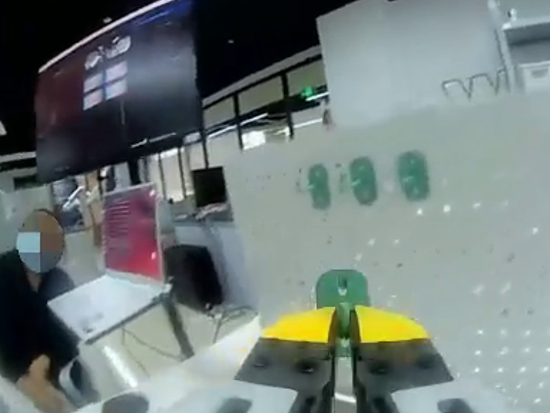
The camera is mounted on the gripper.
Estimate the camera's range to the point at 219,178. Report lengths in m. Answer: Looks like 3.00 m.
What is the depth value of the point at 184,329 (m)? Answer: Approximately 0.85 m.
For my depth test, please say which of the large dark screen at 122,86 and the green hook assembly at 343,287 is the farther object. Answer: The large dark screen is farther.
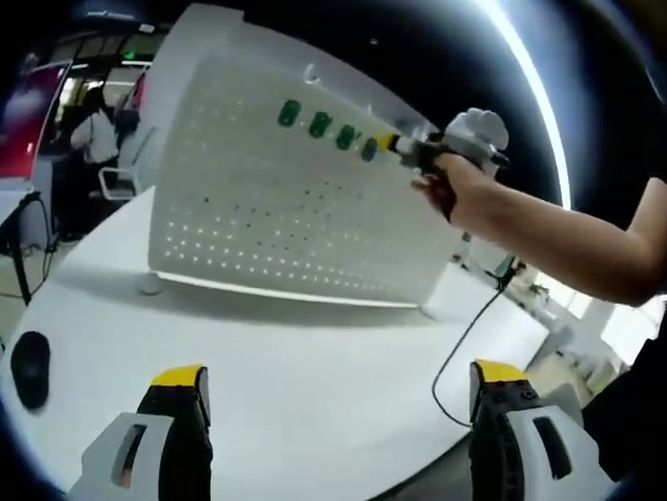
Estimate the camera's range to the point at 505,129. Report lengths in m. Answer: Looks like 0.20 m.
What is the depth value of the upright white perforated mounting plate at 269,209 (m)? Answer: Approximately 0.36 m.
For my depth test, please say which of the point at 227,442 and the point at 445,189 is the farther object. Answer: The point at 445,189 is farther.
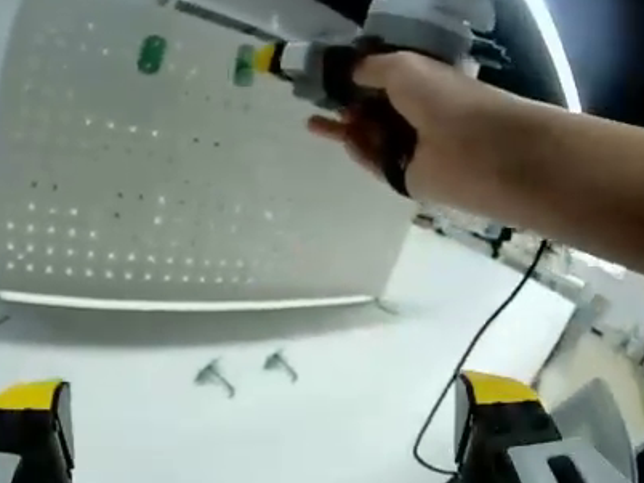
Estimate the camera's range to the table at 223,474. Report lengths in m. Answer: Looks like 0.23 m.
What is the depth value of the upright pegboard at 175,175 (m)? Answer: Approximately 0.37 m.
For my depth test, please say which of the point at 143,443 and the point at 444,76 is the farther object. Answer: The point at 143,443 is farther.
